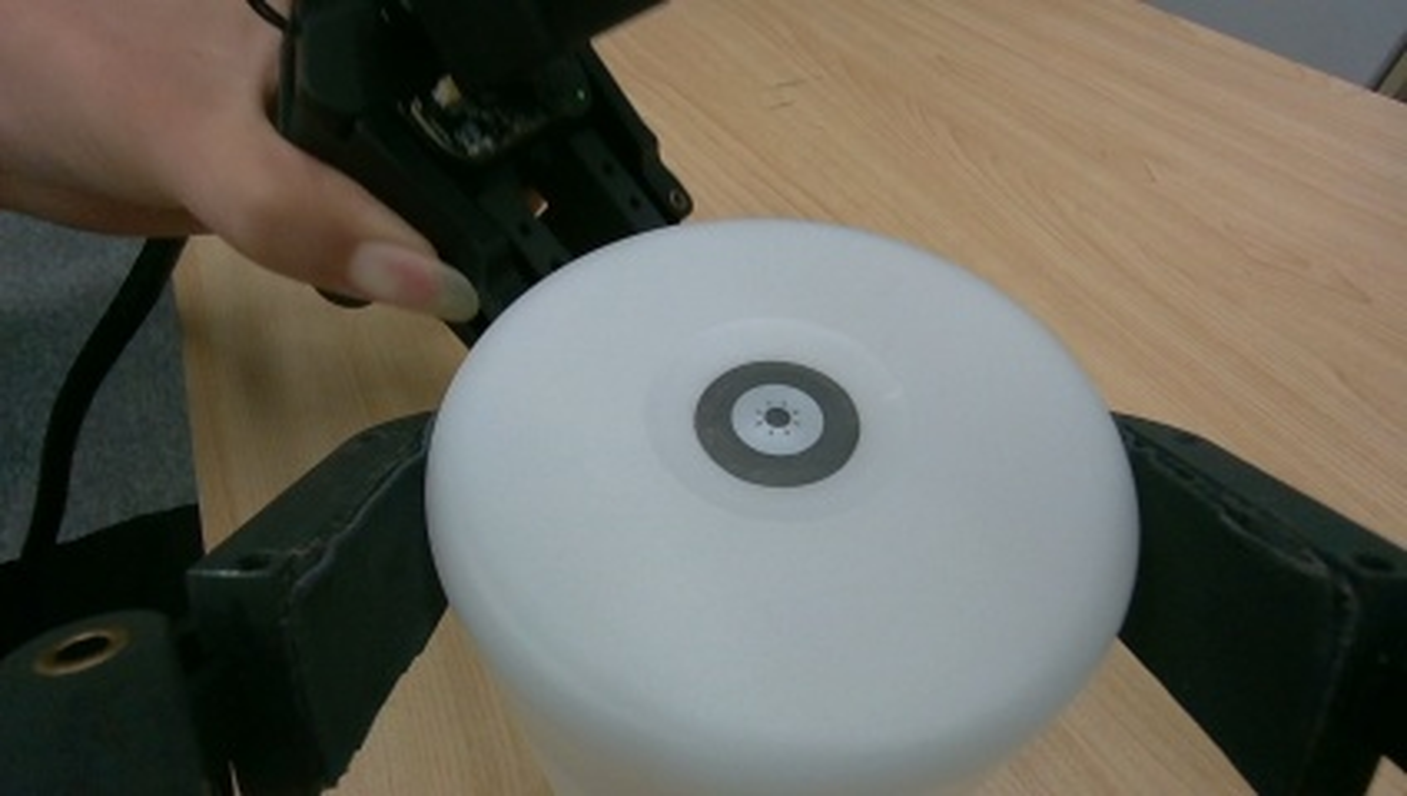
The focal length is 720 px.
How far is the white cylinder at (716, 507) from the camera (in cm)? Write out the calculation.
Actual size ≈ 7.3 cm
Opposite edges: (429, 507), (1133, 507)
Size in the image = 1133 − 429 = 704 px
Distance = focal length × actual size ÷ size in the image = 720 × 7.3 ÷ 704 = 7.5 cm
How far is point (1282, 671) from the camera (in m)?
0.065
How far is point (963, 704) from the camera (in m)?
0.060
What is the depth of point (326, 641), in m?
0.063
